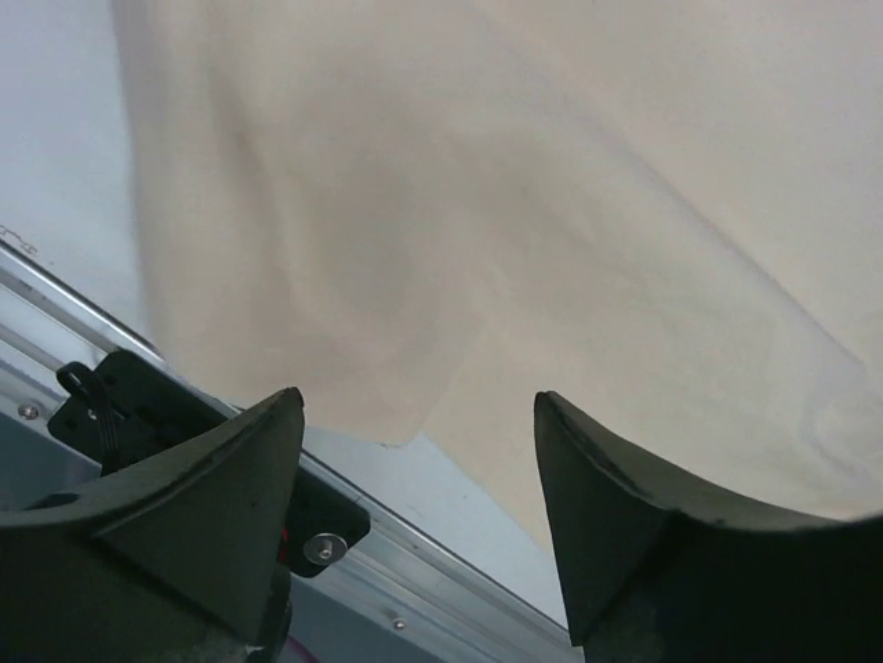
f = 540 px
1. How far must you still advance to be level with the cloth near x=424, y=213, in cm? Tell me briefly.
To be level with the cloth near x=424, y=213, the gripper must still advance 15.1 centimetres.
